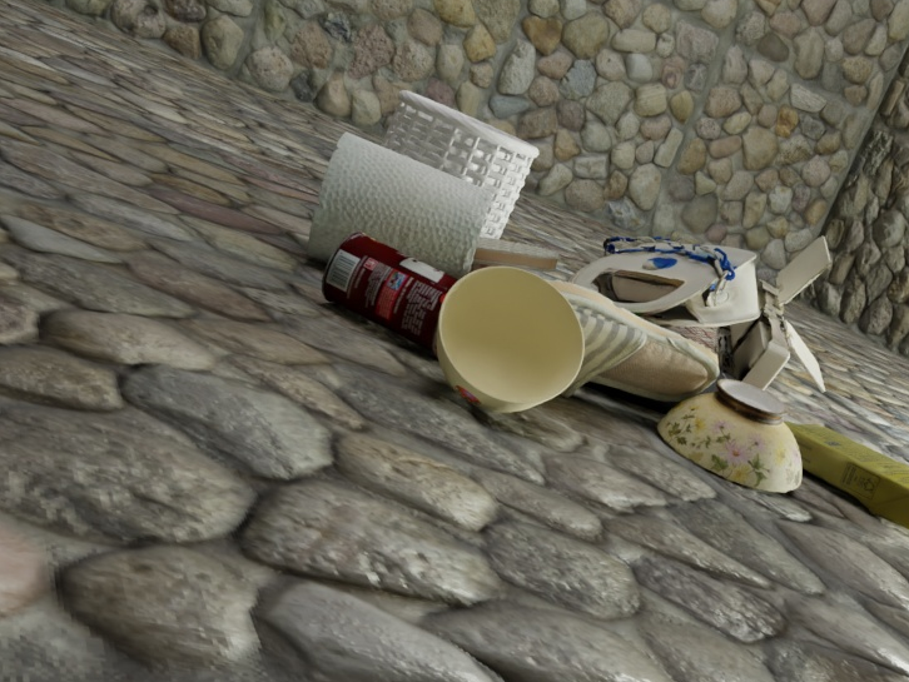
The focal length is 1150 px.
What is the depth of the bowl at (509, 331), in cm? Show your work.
Endpoints: (434, 342), (584, 341)
True size ≈ 11.9 cm
Apparent size = √((584 − 434)² + (342 − 341)²) = 150 px
Distance from the camera = focal length × true size ÷ apparent size = 1150 × 11.9 ÷ 150 = 91.2 cm
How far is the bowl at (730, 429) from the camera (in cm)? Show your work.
Endpoints: (663, 416), (800, 486)
True size ≈ 14.4 cm
Apparent size = √((800 − 663)² + (486 − 416)²) = 154 px
Distance from the camera = focal length × true size ÷ apparent size = 1150 × 14.4 ÷ 154 = 107.5 cm
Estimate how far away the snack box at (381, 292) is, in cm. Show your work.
Endpoints: (328, 260), (439, 313)
True size ≈ 10.8 cm
Apparent size = √((439 − 328)² + (313 − 260)²) = 123 px
Distance from the camera = focal length × true size ÷ apparent size = 1150 × 10.8 ÷ 123 = 101.0 cm
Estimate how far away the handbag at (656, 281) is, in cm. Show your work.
Endpoints: (574, 276), (759, 295)
True size ≈ 20.9 cm
Apparent size = √((759 − 574)² + (295 − 276)²) = 186 px
Distance from the camera = focal length × true size ÷ apparent size = 1150 × 20.9 ÷ 186 = 129.2 cm
